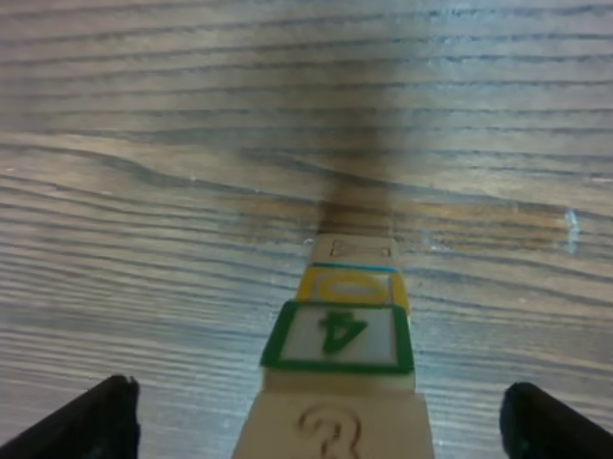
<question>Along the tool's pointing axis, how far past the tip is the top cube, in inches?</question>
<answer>3</answer>
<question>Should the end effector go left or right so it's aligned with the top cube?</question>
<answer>right</answer>
